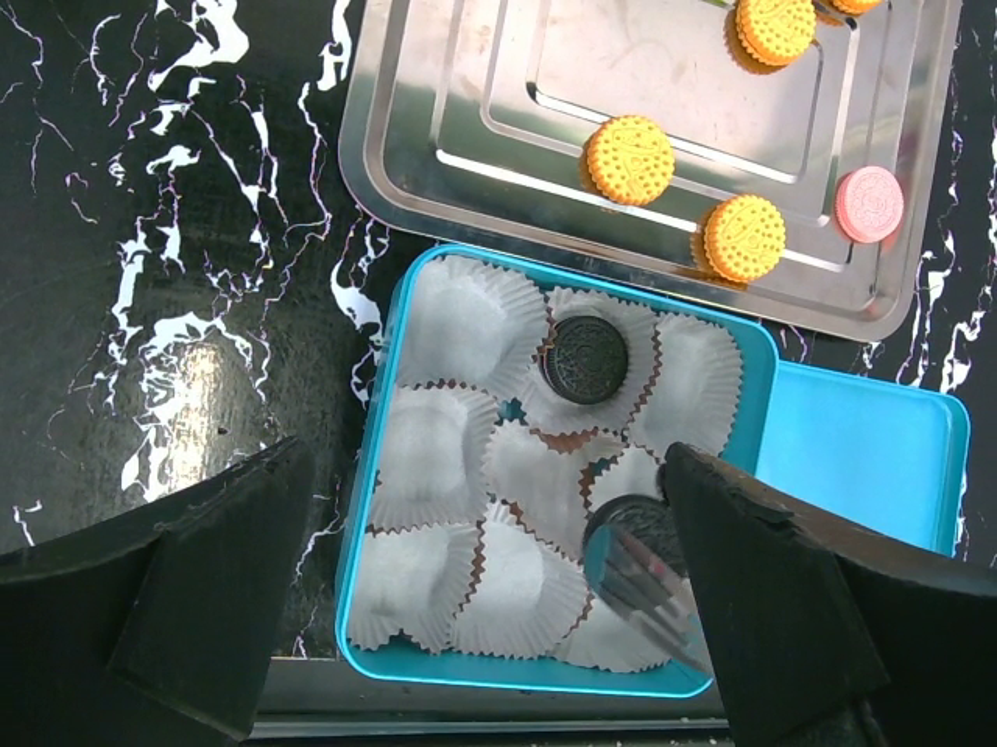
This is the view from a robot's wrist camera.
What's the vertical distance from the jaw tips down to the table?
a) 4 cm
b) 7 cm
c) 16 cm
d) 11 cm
c
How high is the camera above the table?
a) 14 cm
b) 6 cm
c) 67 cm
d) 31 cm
d
